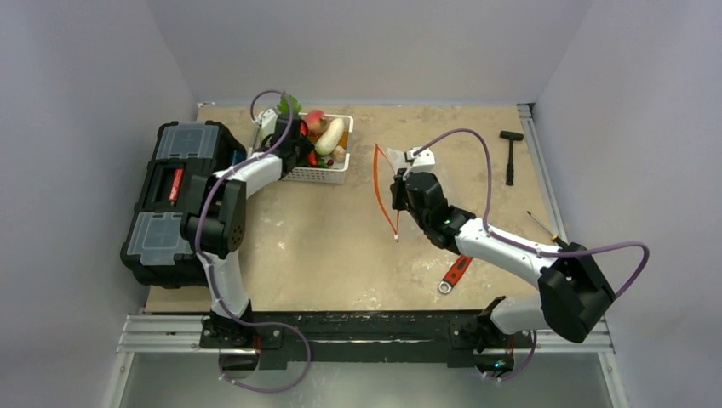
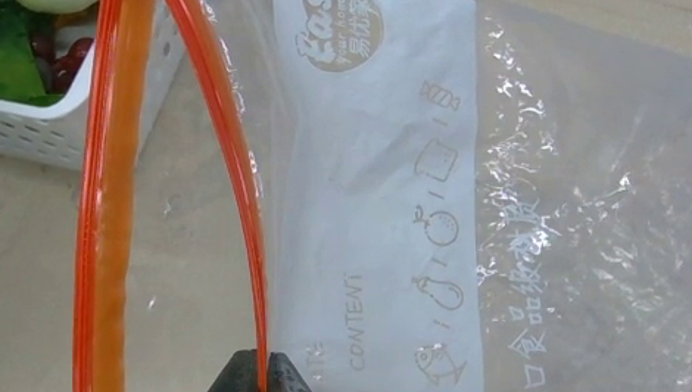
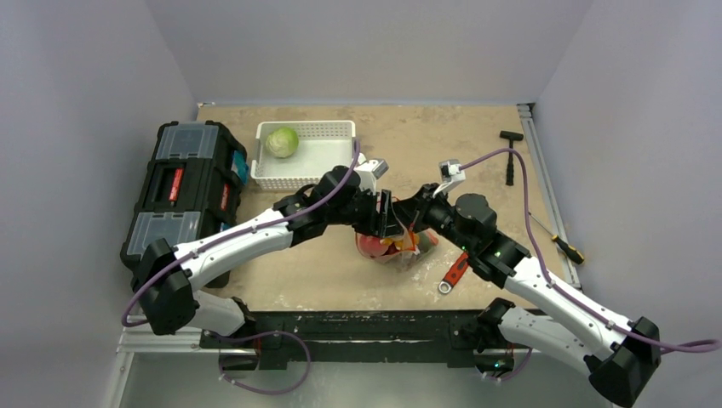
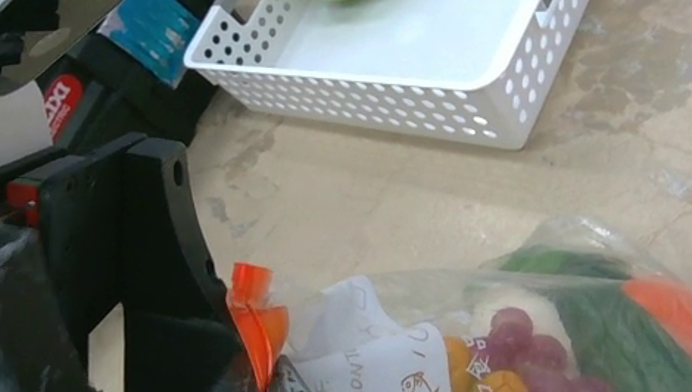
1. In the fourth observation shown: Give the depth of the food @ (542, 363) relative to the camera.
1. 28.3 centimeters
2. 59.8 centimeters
1
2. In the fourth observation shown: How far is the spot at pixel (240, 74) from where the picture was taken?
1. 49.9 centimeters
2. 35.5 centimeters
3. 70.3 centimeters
1
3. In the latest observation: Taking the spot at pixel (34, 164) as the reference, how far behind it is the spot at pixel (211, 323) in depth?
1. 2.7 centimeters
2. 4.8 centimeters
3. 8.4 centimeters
1
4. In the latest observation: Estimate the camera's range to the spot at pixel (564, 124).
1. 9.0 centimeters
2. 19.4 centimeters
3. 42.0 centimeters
3
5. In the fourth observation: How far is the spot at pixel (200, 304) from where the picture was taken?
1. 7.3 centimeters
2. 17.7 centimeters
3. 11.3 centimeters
2
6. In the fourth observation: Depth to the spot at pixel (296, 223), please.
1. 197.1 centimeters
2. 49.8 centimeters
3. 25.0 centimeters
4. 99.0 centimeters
2
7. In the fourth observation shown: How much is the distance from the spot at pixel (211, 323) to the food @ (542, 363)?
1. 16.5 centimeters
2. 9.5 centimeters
1
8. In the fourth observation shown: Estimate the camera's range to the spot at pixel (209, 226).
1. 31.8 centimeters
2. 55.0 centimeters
2
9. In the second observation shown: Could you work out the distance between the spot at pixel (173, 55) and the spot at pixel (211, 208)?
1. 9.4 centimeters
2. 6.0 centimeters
1
